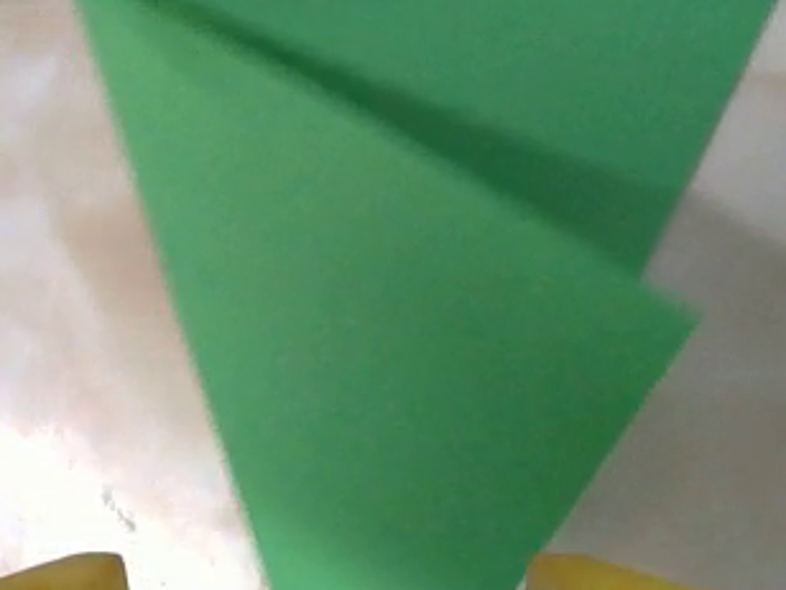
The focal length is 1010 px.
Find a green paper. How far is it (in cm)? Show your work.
Position in the image: (427, 366)
Endpoints: (213, 409), (621, 271)
Apparent size = √((621 - 213)² + (409 - 271)²) = 431 px
Actual size ≈ 6.5 cm
Distance from the camera = focal length × actual size / apparent size = 1010 × 6.5 / 431 = 15.2 cm
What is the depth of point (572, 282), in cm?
14.9
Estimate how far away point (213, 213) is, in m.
0.153
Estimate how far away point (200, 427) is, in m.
0.171
